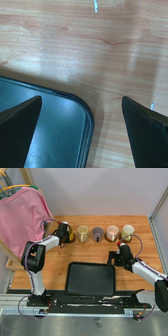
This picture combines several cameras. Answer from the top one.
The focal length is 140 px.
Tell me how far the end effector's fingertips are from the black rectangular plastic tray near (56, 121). My estimate: 76 mm.
